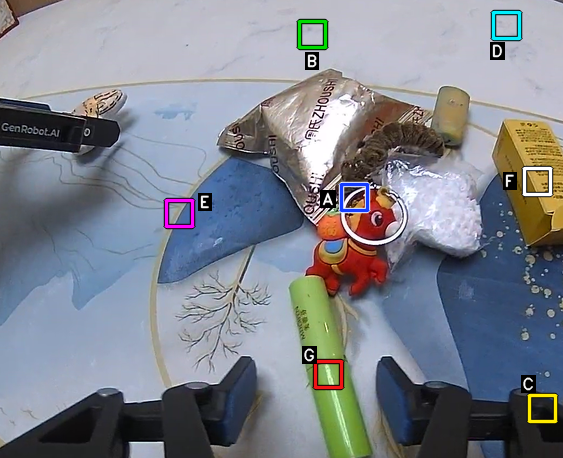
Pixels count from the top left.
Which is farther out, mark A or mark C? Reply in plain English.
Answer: mark A
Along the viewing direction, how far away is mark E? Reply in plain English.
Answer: It's roughly 23.0 cm from the lens.
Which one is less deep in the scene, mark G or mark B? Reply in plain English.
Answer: Closer: mark G
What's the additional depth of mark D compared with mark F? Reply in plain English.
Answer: Looks like 15.5 cm.
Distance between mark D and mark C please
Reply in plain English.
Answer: 39.8 cm or so.
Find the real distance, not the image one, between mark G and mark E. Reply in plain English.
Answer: About 12.9 cm apart.
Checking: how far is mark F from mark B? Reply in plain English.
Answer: That's roughly 24.0 cm.
